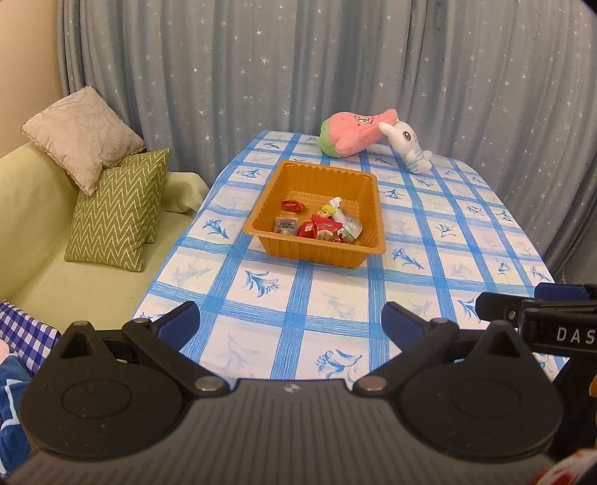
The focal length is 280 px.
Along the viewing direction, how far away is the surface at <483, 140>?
Roughly 88.7 centimetres from the viewpoint.
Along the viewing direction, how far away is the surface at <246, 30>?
Roughly 78.6 centimetres from the viewpoint.
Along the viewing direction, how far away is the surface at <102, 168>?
Roughly 87.2 centimetres from the viewpoint.
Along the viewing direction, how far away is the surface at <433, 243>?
Roughly 51.4 centimetres from the viewpoint.
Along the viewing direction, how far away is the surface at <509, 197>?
Roughly 105.5 centimetres from the viewpoint.
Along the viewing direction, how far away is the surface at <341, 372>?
Roughly 30.7 centimetres from the viewpoint.
